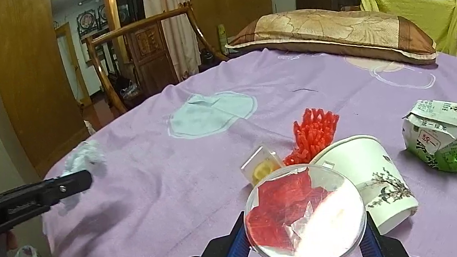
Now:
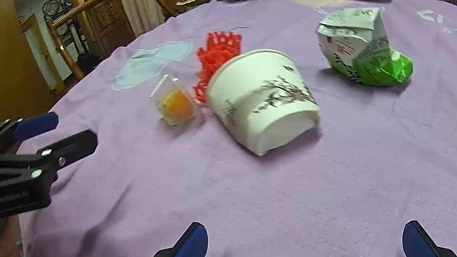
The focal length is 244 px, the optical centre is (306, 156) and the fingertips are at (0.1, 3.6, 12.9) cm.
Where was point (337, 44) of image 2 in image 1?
[423, 133]
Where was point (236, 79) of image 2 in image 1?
[343, 167]
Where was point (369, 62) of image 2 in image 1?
[448, 152]
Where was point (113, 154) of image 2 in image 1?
[186, 217]
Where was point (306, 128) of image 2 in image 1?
[404, 218]
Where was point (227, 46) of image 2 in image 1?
[324, 126]
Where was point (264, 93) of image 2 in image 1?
[376, 187]
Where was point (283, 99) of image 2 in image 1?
[393, 195]
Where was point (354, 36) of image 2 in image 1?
[442, 131]
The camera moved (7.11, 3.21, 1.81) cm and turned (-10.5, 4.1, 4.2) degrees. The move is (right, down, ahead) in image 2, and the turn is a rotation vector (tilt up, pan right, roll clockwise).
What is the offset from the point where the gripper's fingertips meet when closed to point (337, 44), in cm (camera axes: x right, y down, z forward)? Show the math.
Match in image 1: (423, 133)
Lens distortion: too large to triangulate
Estimated depth ~ 20.9 cm
Right of the camera ~ 2.9 cm
Down from the camera ~ -10.5 cm
Offset = (right, down, depth) - fingertips = (2.9, -10.5, 20.9) - (0.1, 3.6, 12.9) = (2.8, -14.1, 8.0) cm
If I closed now, would that point be between the fingertips? no
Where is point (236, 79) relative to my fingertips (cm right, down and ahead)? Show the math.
Match in image 1: (343, 167)
Lens distortion: small
Corrected for the turn = (343, 167) rotated by (10.5, -4.1, -4.2) degrees = (325, 120)
Disparity in x = 325 - 236 = 89 px
Pixels from centre = 325 - 306 = 19 px
Depth = (focal length * move right - pixels from centre * move ahead) / disparity = (244 * 7.11 - 19 * 1.81) / 89 = (1734.84 - 34.39) / 89 = 1700.45 / 89 = 19.1 cm
Right of the camera ~ -5.9 cm
Down from the camera ~ -6.4 cm
Offset = (right, down, depth) - fingertips = (-5.9, -6.4, 19.1) - (0.1, 3.6, 12.9) = (-6.0, -10.0, 6.2) cm
If I closed now, would that point be between the fingertips? no
